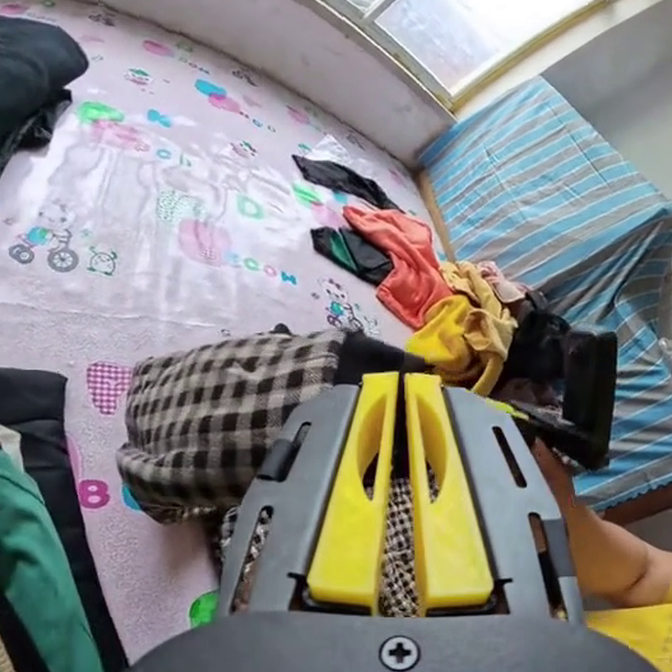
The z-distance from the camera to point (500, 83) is 1.636 m.
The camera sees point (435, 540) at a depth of 0.064 m.
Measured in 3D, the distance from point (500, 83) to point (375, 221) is 1.397 m.
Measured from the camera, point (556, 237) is 1.207 m away.
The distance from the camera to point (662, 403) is 0.879 m.
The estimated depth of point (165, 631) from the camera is 0.300 m.
